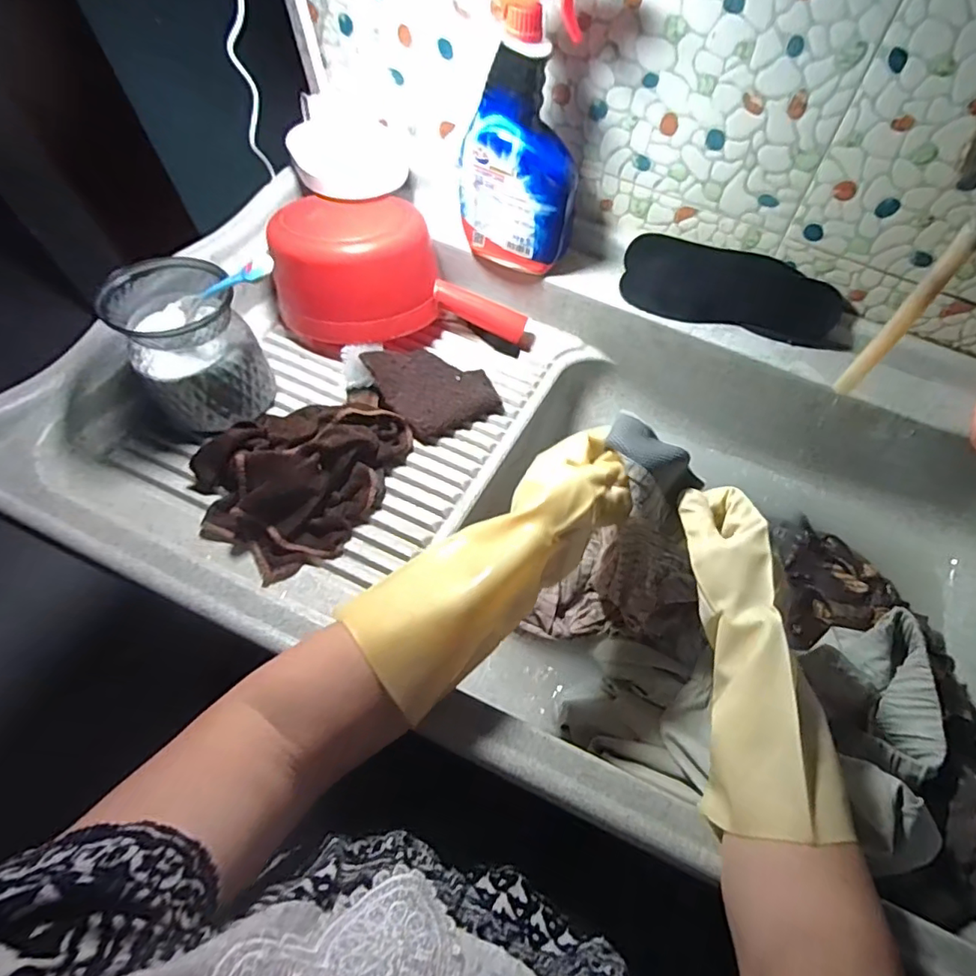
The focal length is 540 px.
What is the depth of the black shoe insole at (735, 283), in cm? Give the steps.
Opposite edges: (623, 265), (853, 312)
Physical size: about 26.8 cm
Size in the image = sqrt((853 - 623)^2 + (312 - 265)^2) = 235 px
Distance from the camera = focal length * physical size / size in the image = 540 * 26.8 / 235 = 61.6 cm
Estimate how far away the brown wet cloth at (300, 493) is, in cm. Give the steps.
Opposite edges: (189, 464), (404, 462)
Physical size: about 19.7 cm
Size in the image = sqrt((404 - 189)^2 + (464 - 462)^2) = 215 px
Distance from the camera = focal length * physical size / size in the image = 540 * 19.7 / 215 = 49.5 cm
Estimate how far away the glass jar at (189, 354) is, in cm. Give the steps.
Opposite edges: (144, 262), (226, 430)
Physical size: about 17.5 cm
Size in the image = sqrt((226 - 144)^2 + (430 - 262)^2) = 187 px
Distance from the camera = focal length * physical size / size in the image = 540 * 17.5 / 187 = 50.5 cm
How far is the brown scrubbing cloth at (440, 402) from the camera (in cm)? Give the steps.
Opposite edges: (360, 357), (503, 413)
Physical size: about 16.6 cm
Size in the image = sqrt((503 - 360)^2 + (413 - 357)^2) = 154 px
Distance from the camera = focal length * physical size / size in the image = 540 * 16.6 / 154 = 58.2 cm
